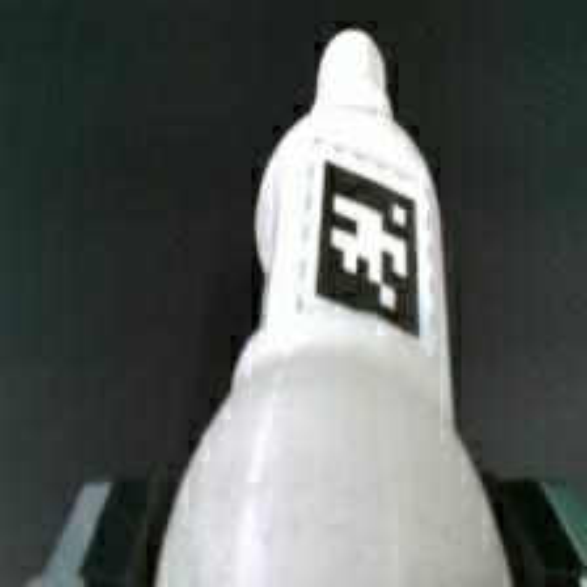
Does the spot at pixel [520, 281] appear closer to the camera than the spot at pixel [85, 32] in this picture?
yes

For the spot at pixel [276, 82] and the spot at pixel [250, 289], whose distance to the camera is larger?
the spot at pixel [276, 82]

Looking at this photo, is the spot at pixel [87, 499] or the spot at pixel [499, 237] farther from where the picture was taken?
the spot at pixel [499, 237]

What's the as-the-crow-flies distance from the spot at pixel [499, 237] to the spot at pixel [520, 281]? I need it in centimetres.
1.0 centimetres

